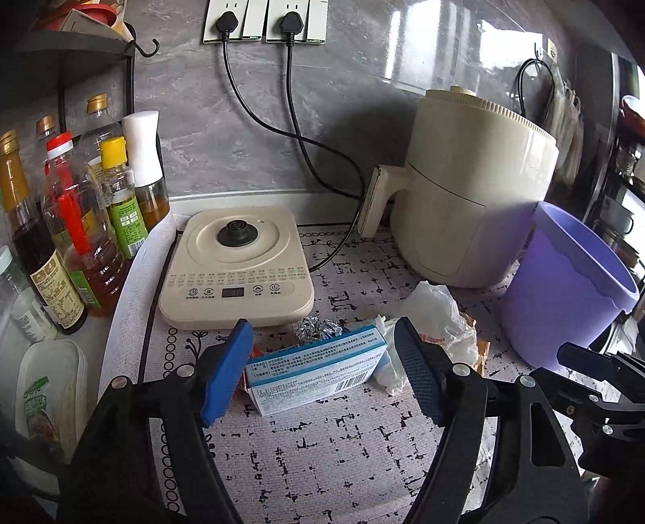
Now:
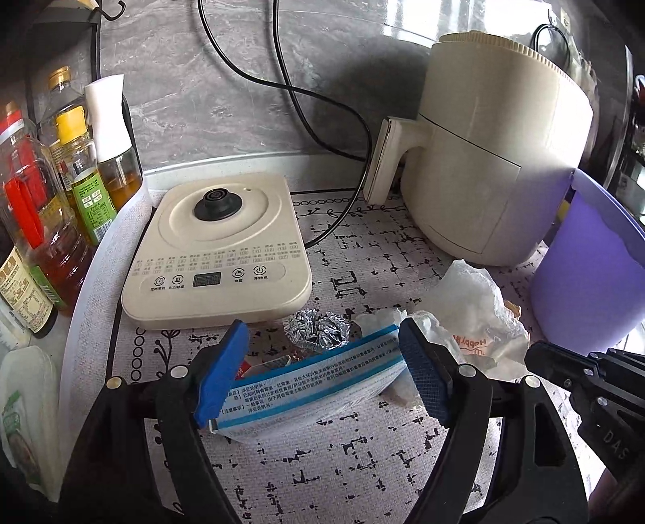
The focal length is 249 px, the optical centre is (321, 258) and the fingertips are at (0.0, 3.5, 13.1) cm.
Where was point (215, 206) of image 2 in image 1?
[236, 235]
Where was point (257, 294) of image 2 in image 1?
[273, 304]
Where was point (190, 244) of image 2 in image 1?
[216, 264]
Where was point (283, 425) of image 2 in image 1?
[290, 402]
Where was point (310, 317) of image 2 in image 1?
[313, 322]
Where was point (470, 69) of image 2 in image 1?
[447, 125]
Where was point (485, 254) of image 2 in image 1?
[457, 279]
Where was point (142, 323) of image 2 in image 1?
[178, 324]
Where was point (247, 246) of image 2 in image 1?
[264, 269]
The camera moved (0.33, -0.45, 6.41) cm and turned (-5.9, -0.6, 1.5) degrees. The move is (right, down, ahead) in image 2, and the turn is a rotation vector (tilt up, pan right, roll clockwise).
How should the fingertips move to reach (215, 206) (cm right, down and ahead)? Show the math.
In image 1: (236, 235)
Lens distortion: too large to triangulate
Depth by eye ≈ 24.5 cm
Right of the camera ≈ -11.4 cm
Down from the camera ≈ -5.5 cm
From the fingertips = (right, down, depth) − fingertips = (-11.4, -5.5, 24.5) − (0.0, 3.5, 13.1) = (-11.4, -9.0, 11.4) cm
Would closing now pinch that exact spot? no
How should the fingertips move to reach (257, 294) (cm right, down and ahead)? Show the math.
In image 1: (273, 304)
Lens distortion: small
Corrected for the turn = (273, 304) rotated by (5.9, 0.6, -1.5) degrees = (277, 279)
Disparity in x = 277 − 257 = 20 px
Pixels from centre = 277 − 321 = -44 px
Depth = (focal length × move right − pixels from centre × move ahead) ÷ disparity = (249 × 0.33 − (-44) × 6.41) ÷ 20 = (82.17 − (-282.04)) ÷ 20 = 364.21 ÷ 20 = 18.2 cm
Right of the camera = (x − centre x) × depth ÷ focal length = (257 − 321) × 18.2 ÷ 249 = -4.7 cm
Down from the camera = (y − centre y) × depth ÷ focal length = (294 − 258) × 18.2 ÷ 249 = 2.6 cm
From the fingertips = (right, down, depth) − fingertips = (-4.7, 2.6, 18.2) − (0.0, 3.5, 13.1) = (-4.7, -0.9, 5.1) cm
Would closing now pinch that exact spot? no
